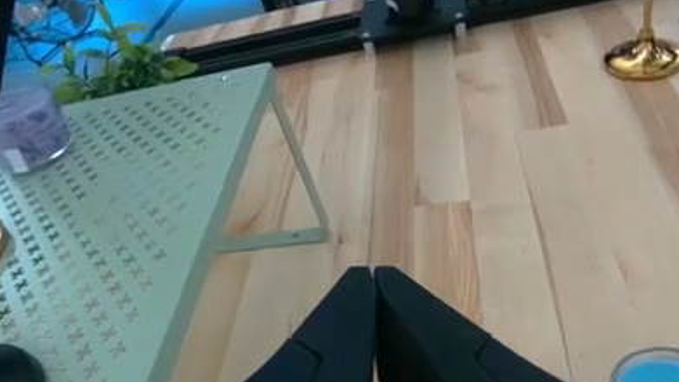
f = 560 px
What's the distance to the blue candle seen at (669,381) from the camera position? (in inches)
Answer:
10.8 in
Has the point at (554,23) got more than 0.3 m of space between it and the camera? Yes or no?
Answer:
yes
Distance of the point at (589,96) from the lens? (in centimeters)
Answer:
52.2 cm
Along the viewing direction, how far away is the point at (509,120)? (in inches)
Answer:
20.6 in
